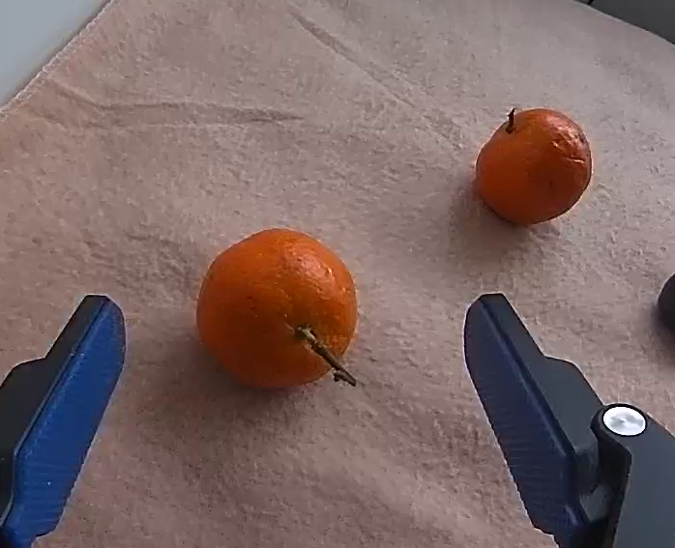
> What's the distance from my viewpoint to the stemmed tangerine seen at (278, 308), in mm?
127 mm
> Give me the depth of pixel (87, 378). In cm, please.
9.6 cm
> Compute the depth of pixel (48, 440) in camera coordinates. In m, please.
0.078 m
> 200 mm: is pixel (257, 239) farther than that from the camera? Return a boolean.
false
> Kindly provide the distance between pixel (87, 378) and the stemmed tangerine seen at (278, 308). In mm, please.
45 mm
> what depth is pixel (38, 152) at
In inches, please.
6.2 in
